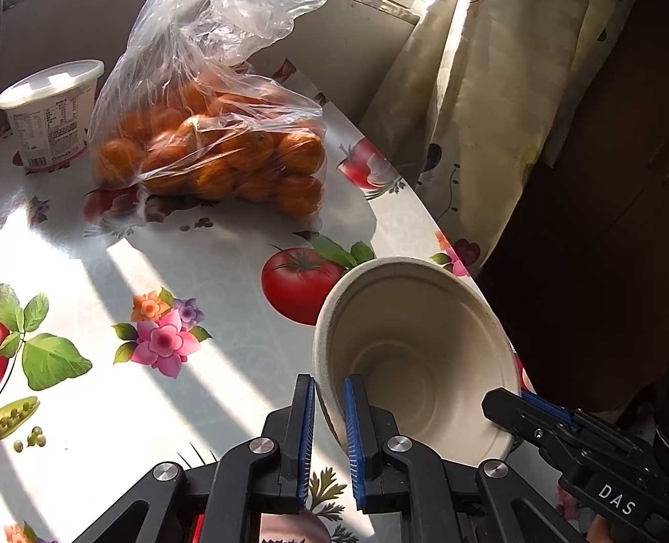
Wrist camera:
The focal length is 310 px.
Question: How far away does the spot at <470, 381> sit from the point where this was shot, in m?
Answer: 0.178 m

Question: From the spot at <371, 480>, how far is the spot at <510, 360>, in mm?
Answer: 141 mm

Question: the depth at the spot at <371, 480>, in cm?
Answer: 6.6 cm

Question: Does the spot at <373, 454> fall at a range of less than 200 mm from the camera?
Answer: yes

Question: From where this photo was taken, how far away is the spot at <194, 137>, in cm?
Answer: 20.3 cm

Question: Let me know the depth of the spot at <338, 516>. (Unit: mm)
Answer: 125 mm

